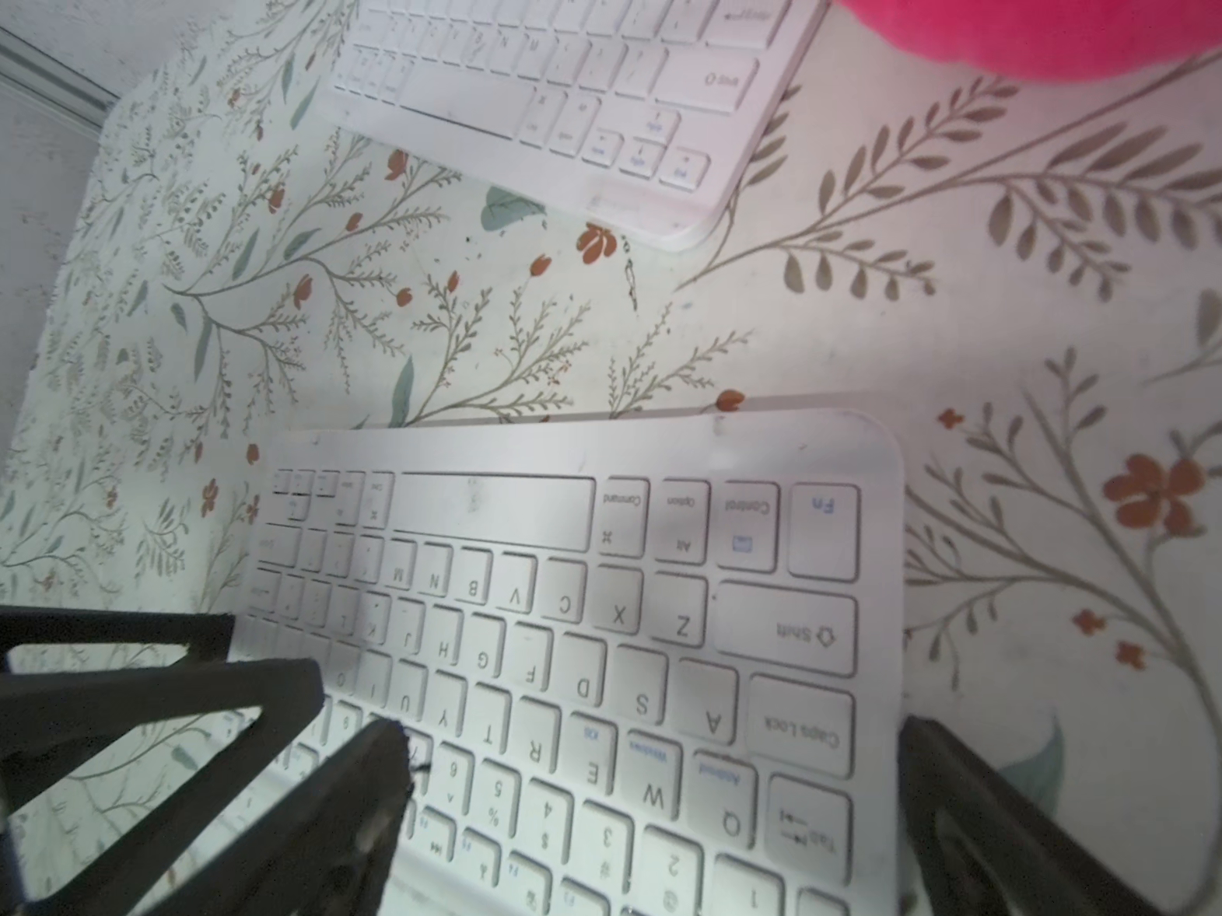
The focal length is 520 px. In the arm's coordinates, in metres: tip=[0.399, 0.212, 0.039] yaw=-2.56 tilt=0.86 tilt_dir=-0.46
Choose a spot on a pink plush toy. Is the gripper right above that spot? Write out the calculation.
Pink plush toy: pixel (1055, 40)
Spot straight below the gripper: (712, 726)
Offset right in the image ≈ 0.075 m
Offset up in the image ≈ 0.110 m
Image right, in the arm's axes = (cos(yaw), sin(yaw)) = (cos(-2.56), sin(-2.56)) = (-0.836, -0.549)
Image up, in the arm's axes = (-sin(yaw), cos(yaw)) = (0.549, -0.836)
Move = offset right × image right + offset up × image up = 0.075 × (-0.836, -0.549) + 0.110 × (0.549, -0.836) = (-0.002, -0.133) m
New position = tip + move = (0.399, 0.212) + (-0.002, -0.133) = (0.397, 0.079) m
Length of the move = √((-0.002)² + (-0.133)²) = 0.133 m
Lined up (within 0.02 m)? 0.133 ≥ 0.02, so no
